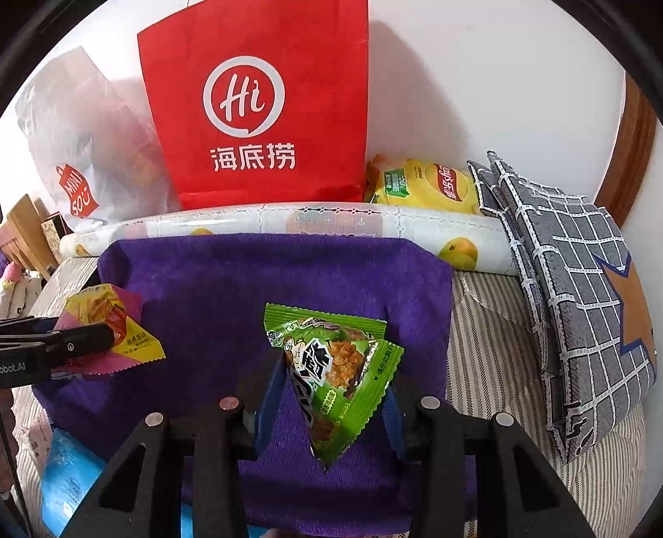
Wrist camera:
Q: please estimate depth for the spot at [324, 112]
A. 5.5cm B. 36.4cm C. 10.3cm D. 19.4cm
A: D. 19.4cm
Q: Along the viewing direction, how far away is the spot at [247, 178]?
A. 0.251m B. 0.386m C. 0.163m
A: A. 0.251m
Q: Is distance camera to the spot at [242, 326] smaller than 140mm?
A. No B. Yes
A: A. No
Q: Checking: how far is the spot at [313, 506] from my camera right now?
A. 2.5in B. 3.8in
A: B. 3.8in
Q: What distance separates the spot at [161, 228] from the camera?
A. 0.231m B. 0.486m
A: A. 0.231m
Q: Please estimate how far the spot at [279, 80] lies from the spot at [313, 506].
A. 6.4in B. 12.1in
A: B. 12.1in
